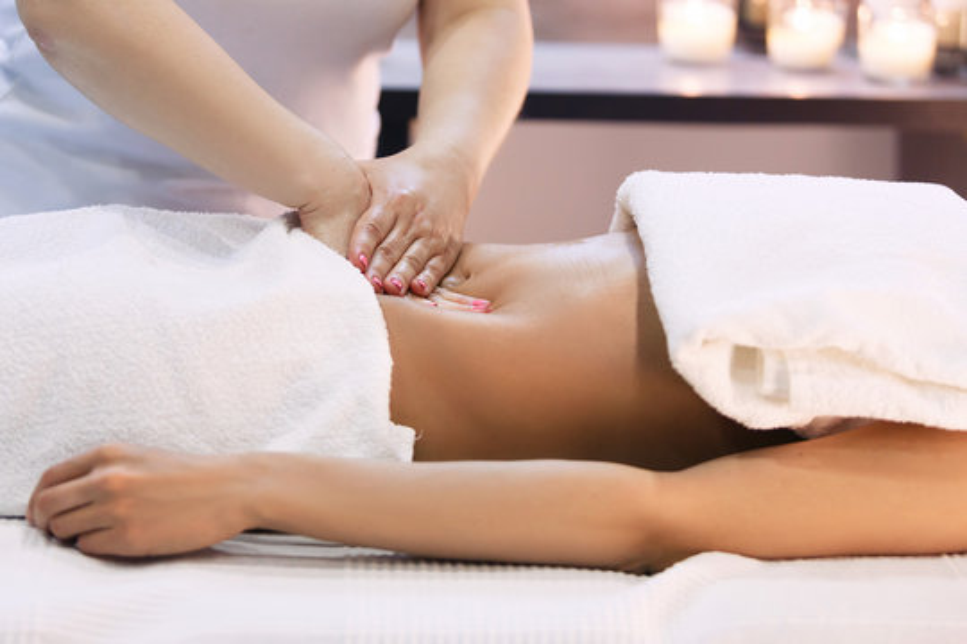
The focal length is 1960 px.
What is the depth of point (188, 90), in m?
1.213
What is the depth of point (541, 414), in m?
1.168
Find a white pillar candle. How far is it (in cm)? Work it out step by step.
Position in the image: (898, 49)
Endpoints: (860, 52), (935, 45)
Size in pixels = √((935 - 860)² + (52 - 45)²) = 75 px
Real size ≈ 7.5 cm
Depth = focal length · real size / size in pixels = 1960 · 7.5 / 75 = 196.0 cm
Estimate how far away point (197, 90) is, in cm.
121.3
